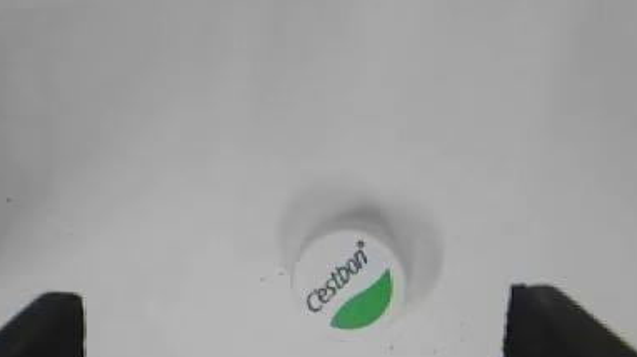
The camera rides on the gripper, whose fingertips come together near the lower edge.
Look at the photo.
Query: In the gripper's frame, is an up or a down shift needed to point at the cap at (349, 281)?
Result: down
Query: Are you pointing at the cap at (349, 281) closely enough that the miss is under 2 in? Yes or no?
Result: yes
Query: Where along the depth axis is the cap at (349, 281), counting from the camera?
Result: about 8.2 in
